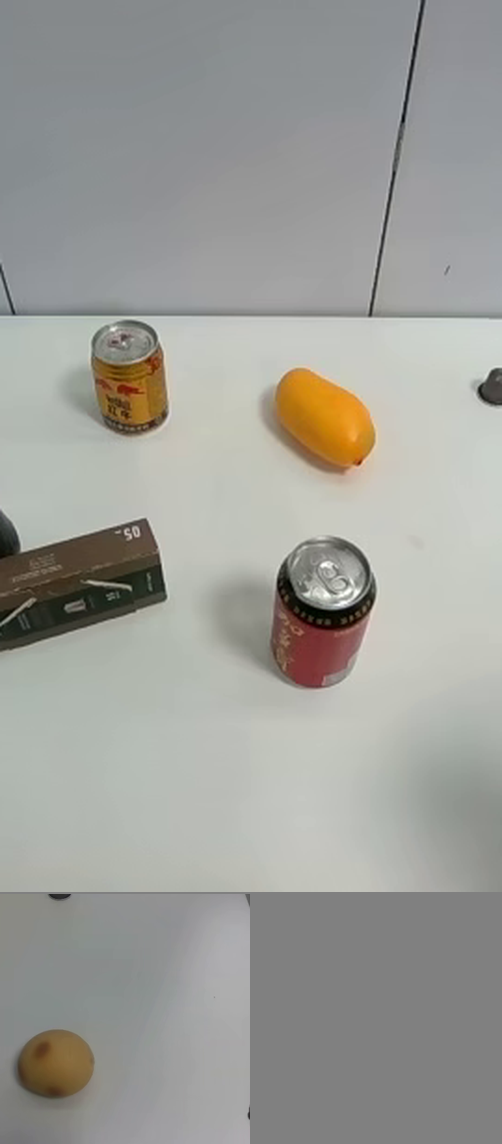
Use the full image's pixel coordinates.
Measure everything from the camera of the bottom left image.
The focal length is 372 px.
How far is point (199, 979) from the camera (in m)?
0.472
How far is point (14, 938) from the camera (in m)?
0.507
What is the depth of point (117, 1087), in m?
0.385
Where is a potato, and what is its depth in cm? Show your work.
Pixel: (56, 1062)
Opposite edges: (18, 1063), (94, 1063)
Apparent size = 94 - 18 = 76 px
Real size ~ 7.6 cm
Distance = focal length * real size / apparent size = 372 * 7.6 / 76 = 37.2 cm
